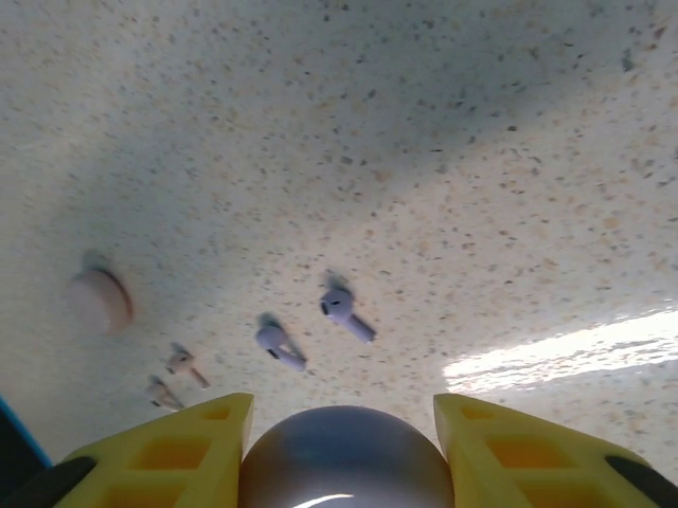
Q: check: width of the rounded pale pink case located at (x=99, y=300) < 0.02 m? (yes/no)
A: no
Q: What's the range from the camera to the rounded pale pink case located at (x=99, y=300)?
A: around 0.280 m
